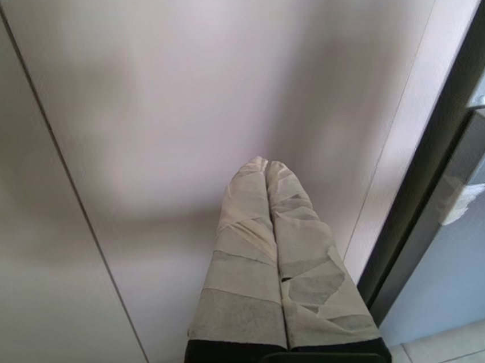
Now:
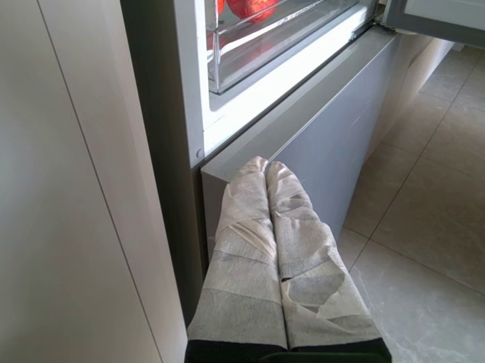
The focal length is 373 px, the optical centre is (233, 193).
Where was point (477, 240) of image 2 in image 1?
out of view
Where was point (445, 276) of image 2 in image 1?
out of view
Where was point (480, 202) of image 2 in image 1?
out of view
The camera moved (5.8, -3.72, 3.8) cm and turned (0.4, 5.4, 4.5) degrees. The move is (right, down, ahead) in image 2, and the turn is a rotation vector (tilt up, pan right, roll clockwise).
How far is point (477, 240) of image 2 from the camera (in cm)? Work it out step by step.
Same point in image 1: out of view, so can't triangulate
Depth ≈ 132.8 cm
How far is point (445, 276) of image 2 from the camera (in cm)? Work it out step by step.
Same point in image 1: out of view, so can't triangulate
Depth ≈ 123.1 cm
